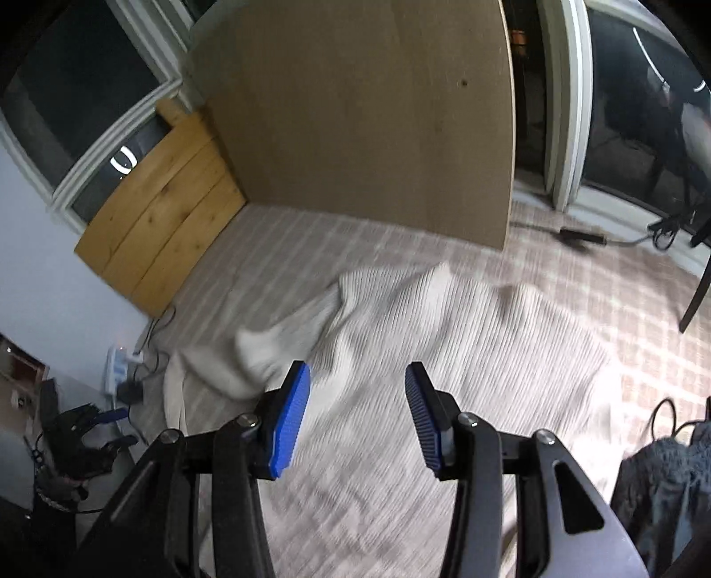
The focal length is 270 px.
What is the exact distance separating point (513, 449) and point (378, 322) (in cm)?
25.4

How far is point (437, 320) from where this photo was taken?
0.296 meters

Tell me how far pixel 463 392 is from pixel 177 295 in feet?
1.979

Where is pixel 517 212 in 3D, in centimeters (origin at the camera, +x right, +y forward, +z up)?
(24.3, 35.3, 12.6)

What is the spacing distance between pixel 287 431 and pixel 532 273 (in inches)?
14.01

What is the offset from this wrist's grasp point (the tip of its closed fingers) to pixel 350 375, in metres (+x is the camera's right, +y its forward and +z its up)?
(-0.009, 0.166, -0.052)

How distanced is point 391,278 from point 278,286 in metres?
0.186

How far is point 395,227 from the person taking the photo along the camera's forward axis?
0.426 metres

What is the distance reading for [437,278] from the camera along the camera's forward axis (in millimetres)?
318

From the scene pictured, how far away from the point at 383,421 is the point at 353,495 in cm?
8.9

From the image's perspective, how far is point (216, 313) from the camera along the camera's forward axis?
444 millimetres

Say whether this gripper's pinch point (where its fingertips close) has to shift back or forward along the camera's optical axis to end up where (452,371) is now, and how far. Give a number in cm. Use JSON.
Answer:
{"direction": "forward", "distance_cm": 13.2}

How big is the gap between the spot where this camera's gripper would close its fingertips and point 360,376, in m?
0.173

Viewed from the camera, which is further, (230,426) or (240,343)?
(240,343)

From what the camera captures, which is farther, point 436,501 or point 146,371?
point 146,371

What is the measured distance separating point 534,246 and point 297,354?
1.184 feet

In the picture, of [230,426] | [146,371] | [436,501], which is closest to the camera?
[230,426]

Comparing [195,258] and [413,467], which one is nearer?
[413,467]

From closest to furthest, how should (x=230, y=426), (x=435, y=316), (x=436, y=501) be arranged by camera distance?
(x=230, y=426) < (x=436, y=501) < (x=435, y=316)

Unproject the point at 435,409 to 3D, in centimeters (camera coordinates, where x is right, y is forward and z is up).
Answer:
(2.6, 8.2, -3.8)

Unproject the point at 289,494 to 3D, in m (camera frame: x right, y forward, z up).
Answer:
(-0.076, 0.238, -0.220)

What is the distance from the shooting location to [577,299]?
271 millimetres

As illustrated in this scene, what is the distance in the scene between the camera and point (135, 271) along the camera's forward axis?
1.453 ft

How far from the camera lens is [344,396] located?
29.0 centimetres

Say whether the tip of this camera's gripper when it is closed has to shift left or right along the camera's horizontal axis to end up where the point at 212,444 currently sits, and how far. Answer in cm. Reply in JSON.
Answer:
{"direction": "left", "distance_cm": 4.6}

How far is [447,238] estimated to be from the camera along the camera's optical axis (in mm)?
388

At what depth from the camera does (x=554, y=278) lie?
29.8 cm
